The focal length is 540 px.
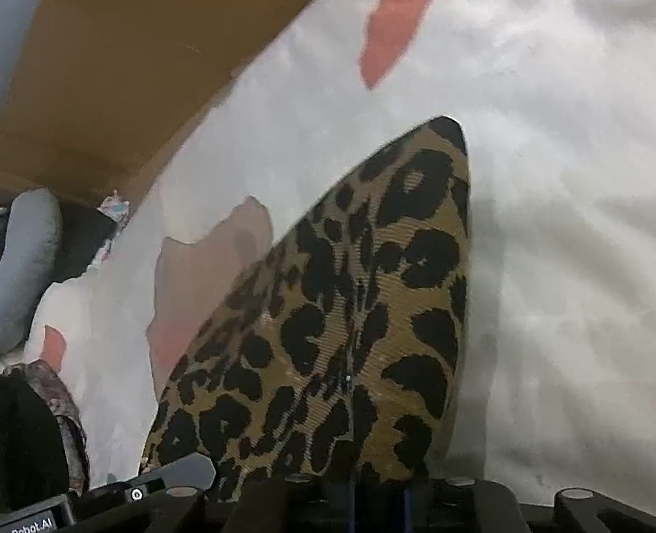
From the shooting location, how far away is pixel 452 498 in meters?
0.09

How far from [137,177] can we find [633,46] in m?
0.66

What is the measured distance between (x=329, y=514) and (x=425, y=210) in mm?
77

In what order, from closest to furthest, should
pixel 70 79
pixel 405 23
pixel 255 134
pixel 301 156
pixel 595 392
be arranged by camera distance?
pixel 595 392, pixel 405 23, pixel 301 156, pixel 255 134, pixel 70 79

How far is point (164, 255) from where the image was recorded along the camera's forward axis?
455 mm

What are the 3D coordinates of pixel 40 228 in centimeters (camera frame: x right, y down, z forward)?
(-39.4, -6.1, 67.1)

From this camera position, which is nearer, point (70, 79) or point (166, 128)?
point (70, 79)

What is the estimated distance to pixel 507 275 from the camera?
0.17 m

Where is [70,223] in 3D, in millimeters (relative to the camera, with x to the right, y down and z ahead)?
(-365, -67, 711)

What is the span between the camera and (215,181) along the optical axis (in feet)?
1.35

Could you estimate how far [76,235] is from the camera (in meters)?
0.70

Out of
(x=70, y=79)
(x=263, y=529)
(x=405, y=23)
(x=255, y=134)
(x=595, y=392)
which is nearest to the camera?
(x=263, y=529)

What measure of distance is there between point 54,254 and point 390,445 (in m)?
0.68

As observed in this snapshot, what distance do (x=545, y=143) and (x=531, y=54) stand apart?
0.143 feet

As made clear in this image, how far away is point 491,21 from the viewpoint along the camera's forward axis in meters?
0.21

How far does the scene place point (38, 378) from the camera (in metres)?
0.58

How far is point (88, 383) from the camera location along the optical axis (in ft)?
1.81

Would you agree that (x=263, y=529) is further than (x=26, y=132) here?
No

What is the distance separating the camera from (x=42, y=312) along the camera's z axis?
2.075ft

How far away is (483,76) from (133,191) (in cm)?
57.8

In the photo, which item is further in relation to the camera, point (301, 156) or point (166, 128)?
point (166, 128)

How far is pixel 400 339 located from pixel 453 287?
18mm

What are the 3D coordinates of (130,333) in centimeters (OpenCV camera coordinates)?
(-18.3, 5.8, 47.9)
